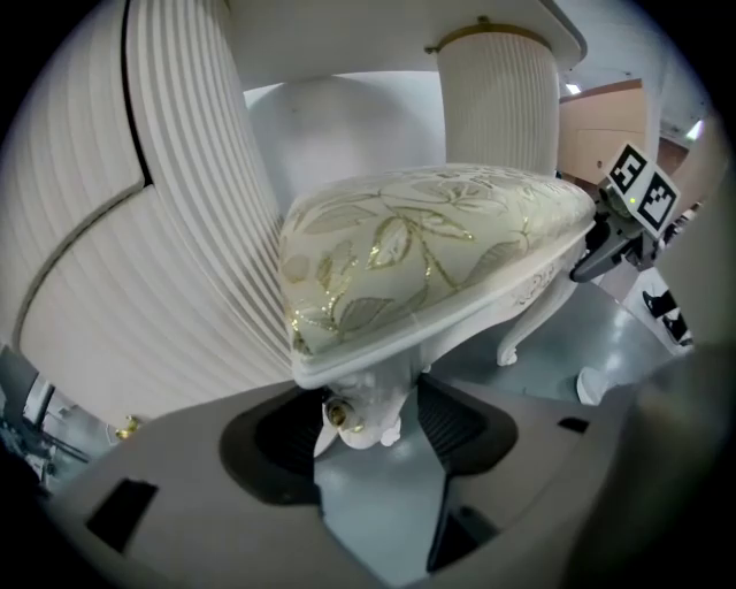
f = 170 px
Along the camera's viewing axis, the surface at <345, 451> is 304 mm out.
